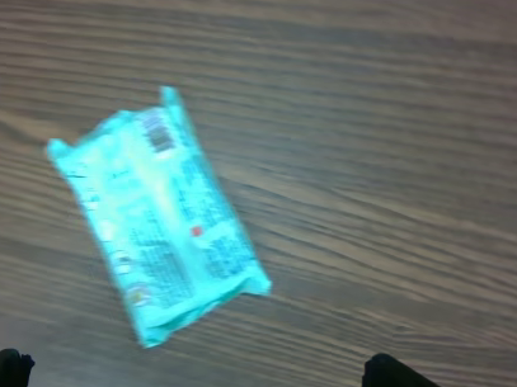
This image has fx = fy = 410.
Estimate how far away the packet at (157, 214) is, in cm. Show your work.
Real size ≈ 12.2 cm
Edges: (110, 119), (205, 312)
Size in the image = sqrt((205 - 110)^2 + (312 - 119)^2) = 215 px
Distance = focal length * real size / size in the image = 410 * 12.2 / 215 = 23.3 cm
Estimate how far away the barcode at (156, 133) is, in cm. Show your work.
Real size ≈ 2.5 cm
Edges: (146, 111), (165, 150)
Size in the image = sqrt((165 - 146)^2 + (150 - 111)^2) = 43 px
Distance = focal length * real size / size in the image = 410 * 2.5 / 43 = 23.8 cm
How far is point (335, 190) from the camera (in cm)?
25.2
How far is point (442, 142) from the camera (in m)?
0.256
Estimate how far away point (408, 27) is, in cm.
25.9
